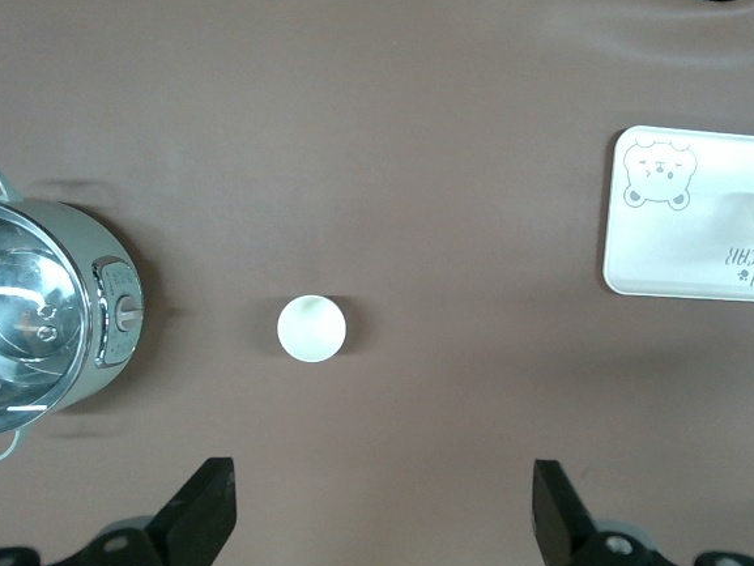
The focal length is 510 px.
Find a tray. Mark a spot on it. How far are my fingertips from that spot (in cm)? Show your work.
Where the fingertips would meet: pixel (384, 487), depth ≈ 16.4 cm
Tray: pixel (686, 238), depth ≈ 68.4 cm
Ahead = object depth − fingertip depth = 68.4 − 16.4 = 52.0 cm
Right of the fingertips ≈ 37.8 cm
Down from the fingertips ≈ -14.0 cm
Total distance = √(ahead² + right² + down²) = √(52.0² + 37.8² + (-14.0)²) = 65.8 cm
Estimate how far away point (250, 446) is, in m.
0.669
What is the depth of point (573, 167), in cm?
66.5
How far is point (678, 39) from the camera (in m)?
0.659
